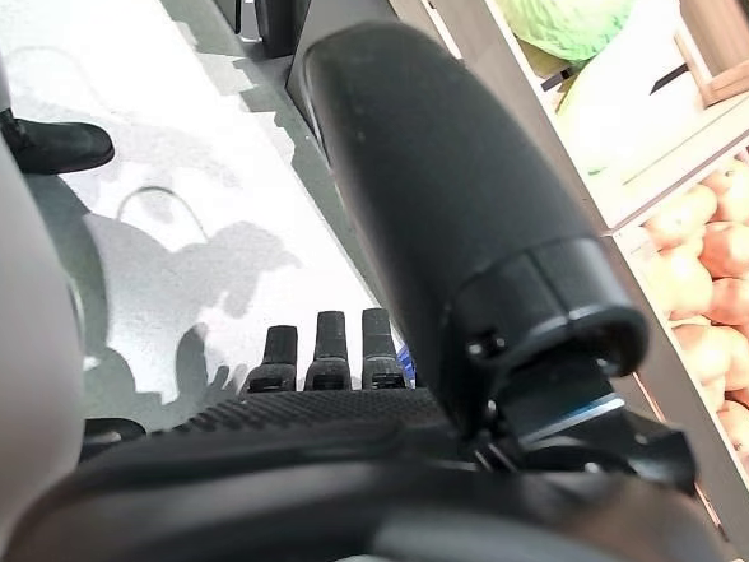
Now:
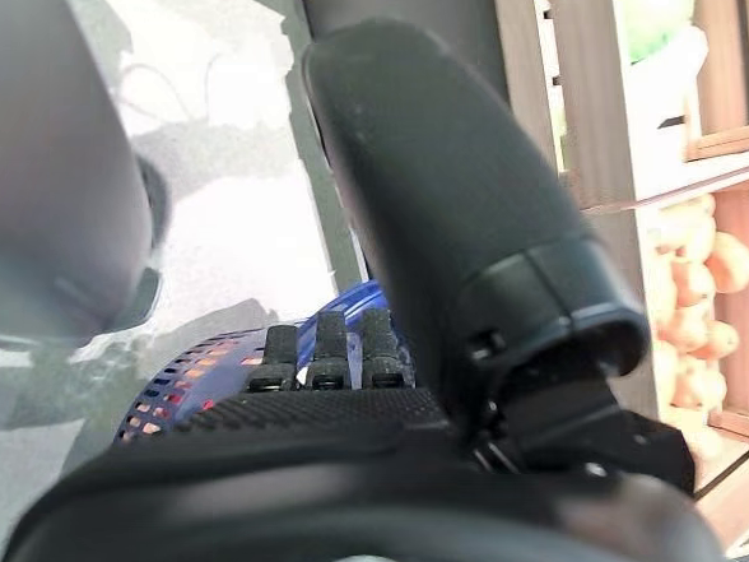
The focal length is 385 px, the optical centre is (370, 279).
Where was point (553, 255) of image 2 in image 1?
on the gripper
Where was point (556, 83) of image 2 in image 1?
hidden
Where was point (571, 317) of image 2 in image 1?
on the gripper
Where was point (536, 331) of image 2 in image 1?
on the gripper
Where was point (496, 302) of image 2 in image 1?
on the gripper
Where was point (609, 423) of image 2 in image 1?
on the gripper
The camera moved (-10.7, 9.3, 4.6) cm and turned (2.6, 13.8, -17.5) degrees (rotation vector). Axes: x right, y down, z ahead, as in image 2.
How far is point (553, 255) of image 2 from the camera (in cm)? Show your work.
In image 1: it moves with the camera, so can't triangulate
Depth ≈ 5.5 cm
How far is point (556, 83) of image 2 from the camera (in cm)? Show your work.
In image 1: hidden, so can't triangulate
Depth ≈ 37.9 cm
